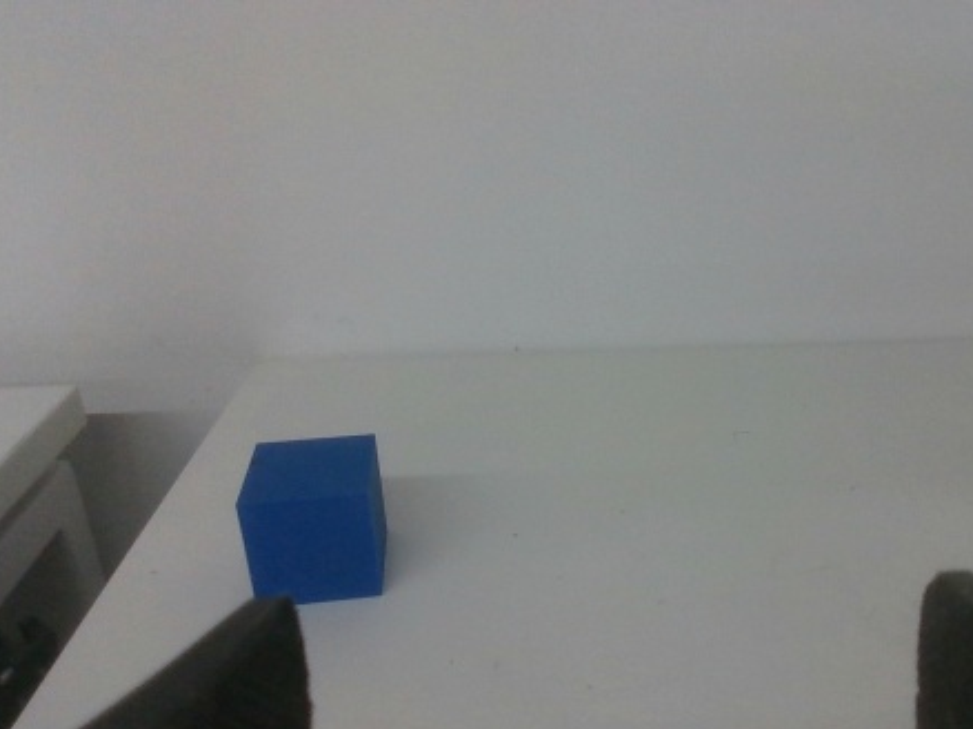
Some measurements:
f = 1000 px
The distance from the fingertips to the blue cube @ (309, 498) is 11.8 in.
